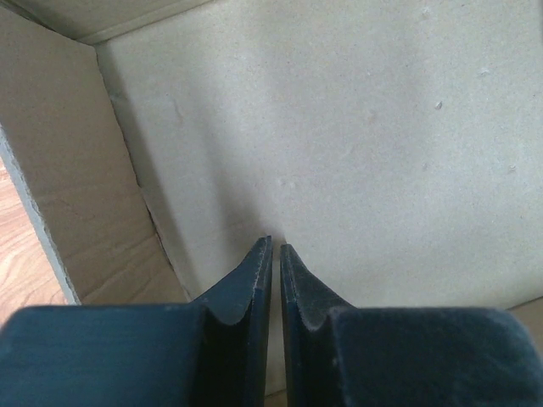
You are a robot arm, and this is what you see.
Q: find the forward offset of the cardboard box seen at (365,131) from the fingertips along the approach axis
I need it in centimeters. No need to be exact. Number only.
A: 4
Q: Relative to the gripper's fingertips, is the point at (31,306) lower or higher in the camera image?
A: lower
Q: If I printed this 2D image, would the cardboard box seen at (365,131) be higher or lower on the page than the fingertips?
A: higher
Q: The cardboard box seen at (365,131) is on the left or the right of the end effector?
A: right
